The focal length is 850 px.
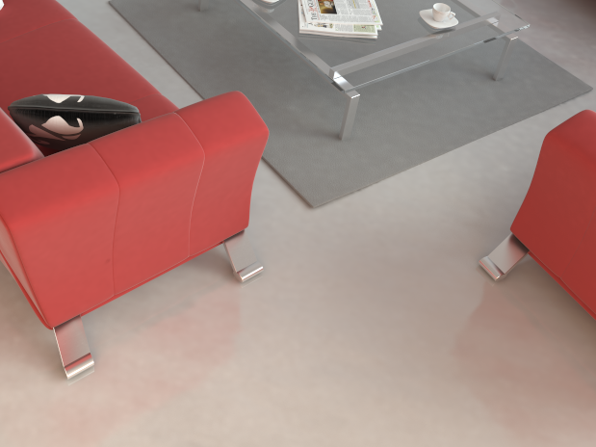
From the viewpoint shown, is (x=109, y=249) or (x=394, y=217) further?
(x=394, y=217)

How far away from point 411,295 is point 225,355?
738mm

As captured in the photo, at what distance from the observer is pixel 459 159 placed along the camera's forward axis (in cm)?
371

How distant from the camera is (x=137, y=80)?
10.4ft

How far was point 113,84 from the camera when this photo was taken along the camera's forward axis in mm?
3117

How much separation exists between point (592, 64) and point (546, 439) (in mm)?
2292

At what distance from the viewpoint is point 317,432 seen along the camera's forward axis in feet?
8.73

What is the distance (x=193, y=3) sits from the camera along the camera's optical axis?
430cm

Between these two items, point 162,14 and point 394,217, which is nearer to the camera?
point 394,217

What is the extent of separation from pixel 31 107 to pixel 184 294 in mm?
863

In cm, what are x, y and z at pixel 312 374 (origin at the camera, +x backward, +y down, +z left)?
(-281, 49, -5)

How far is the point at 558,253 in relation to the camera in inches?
120

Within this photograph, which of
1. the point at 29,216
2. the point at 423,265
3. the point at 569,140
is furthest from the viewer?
the point at 423,265

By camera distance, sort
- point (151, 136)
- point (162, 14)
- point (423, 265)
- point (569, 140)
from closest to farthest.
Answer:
point (151, 136)
point (569, 140)
point (423, 265)
point (162, 14)

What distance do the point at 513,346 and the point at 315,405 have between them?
762 millimetres

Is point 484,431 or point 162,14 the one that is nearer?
point 484,431

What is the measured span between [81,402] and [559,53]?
303cm

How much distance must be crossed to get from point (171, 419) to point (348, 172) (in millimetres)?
1365

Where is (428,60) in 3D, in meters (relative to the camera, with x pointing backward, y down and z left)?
(-3.69, -0.69, -0.55)

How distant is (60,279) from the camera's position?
8.21 feet

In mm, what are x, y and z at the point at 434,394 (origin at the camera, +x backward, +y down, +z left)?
(-2830, 558, -444)

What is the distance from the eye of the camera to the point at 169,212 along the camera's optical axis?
2.66m

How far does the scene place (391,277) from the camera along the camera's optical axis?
10.4 ft
